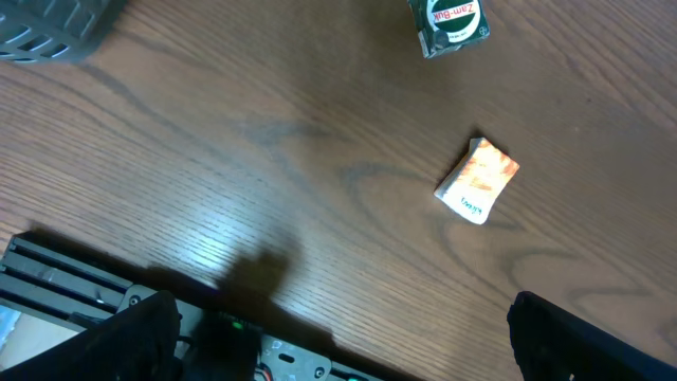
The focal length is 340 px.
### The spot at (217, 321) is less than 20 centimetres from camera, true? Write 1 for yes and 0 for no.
0

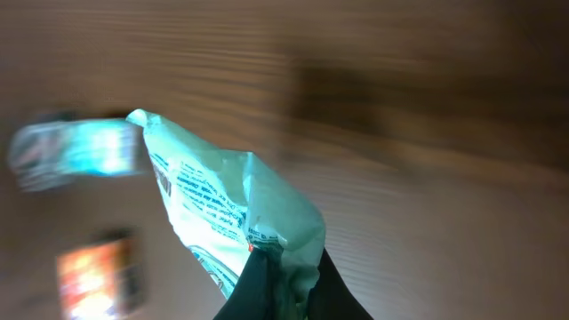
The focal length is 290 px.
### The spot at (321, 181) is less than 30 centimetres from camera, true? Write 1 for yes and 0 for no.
1

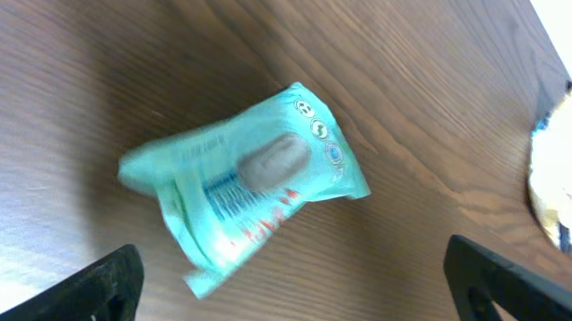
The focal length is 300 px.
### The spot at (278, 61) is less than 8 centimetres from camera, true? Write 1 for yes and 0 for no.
0

